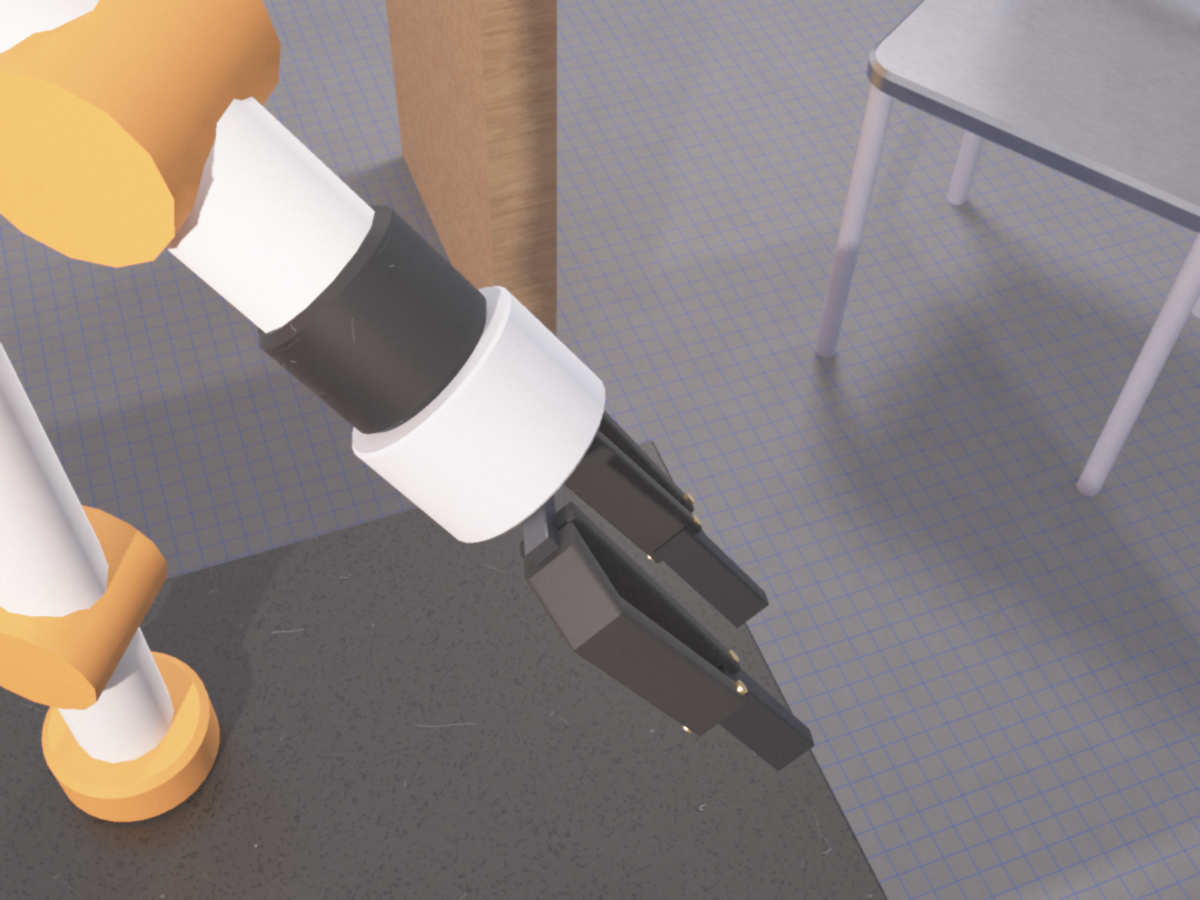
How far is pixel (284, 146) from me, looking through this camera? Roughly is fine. ~38 cm
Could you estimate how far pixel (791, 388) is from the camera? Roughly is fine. ~184 cm
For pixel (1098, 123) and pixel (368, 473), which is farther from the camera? pixel (368, 473)
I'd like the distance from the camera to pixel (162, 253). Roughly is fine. ~196 cm
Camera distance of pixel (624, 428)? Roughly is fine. ~179 cm
